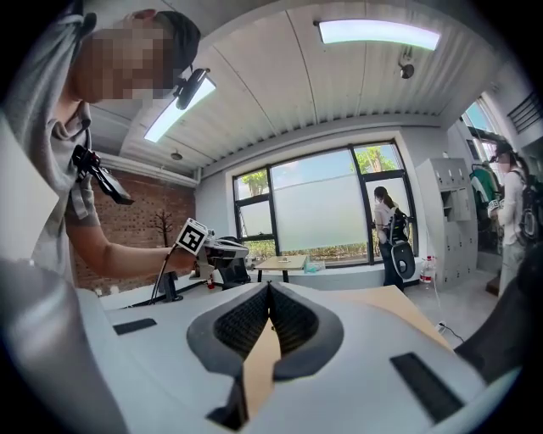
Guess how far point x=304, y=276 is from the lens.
That's 204.4cm.
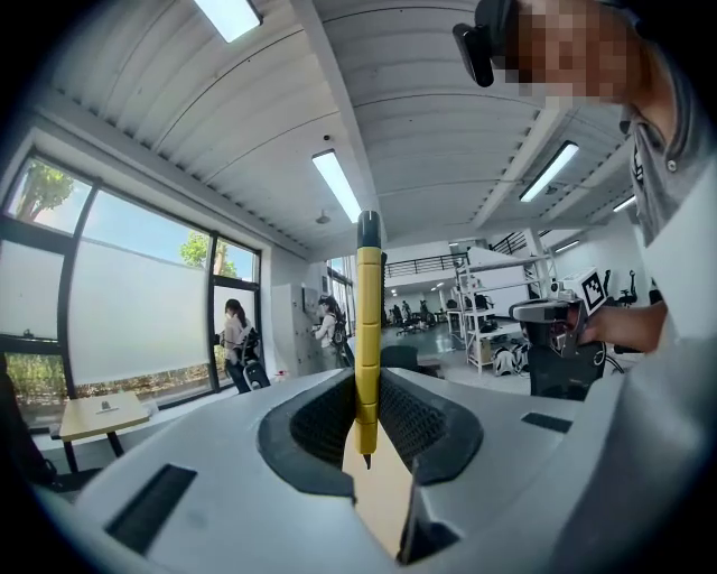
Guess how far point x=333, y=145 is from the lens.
That's 140.2cm.
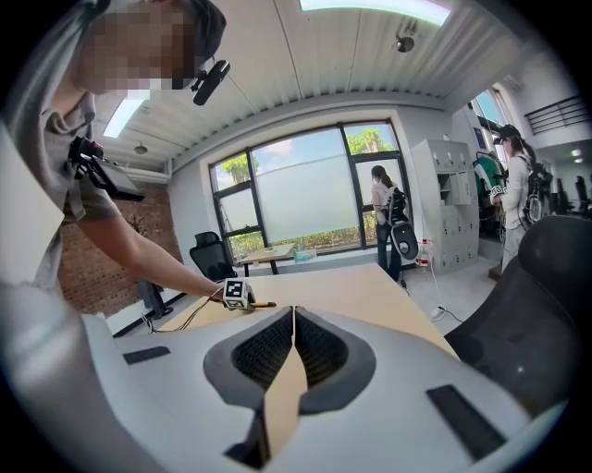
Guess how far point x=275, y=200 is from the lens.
That's 245.7cm.
